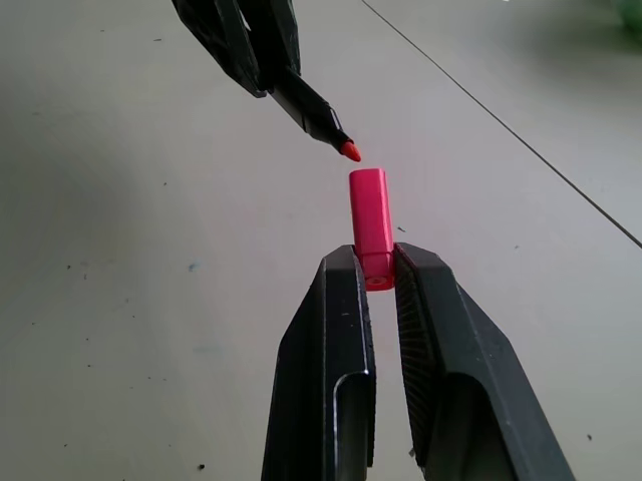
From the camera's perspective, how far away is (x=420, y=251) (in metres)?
0.093

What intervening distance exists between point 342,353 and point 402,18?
358 millimetres

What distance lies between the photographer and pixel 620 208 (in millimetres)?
218

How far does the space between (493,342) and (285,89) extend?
0.373 feet

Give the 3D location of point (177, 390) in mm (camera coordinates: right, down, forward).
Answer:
(-53, 58, 151)

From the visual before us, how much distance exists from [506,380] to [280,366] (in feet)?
0.115

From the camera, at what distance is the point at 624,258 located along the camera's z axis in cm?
20.0

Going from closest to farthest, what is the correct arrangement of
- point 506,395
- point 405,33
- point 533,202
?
point 506,395, point 533,202, point 405,33

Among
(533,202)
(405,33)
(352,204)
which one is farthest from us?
(405,33)

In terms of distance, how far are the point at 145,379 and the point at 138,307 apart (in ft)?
0.108

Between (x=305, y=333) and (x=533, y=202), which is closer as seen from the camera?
(x=305, y=333)

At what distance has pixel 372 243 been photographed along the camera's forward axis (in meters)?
0.098

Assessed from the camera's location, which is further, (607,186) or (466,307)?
(607,186)

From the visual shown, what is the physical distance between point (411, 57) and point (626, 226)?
0.190 m

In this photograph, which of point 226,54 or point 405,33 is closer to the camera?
point 226,54

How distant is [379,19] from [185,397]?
33.3 centimetres

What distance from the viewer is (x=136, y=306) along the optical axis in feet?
0.569

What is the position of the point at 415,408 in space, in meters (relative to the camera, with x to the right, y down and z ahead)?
(0.018, 0.030, 0.071)

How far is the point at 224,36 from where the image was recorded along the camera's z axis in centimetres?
13.3

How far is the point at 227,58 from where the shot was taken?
13.9 centimetres

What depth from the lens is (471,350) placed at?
61 millimetres

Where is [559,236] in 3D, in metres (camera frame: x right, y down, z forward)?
(0.128, -0.002, 0.206)

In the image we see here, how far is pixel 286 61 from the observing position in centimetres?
14.4
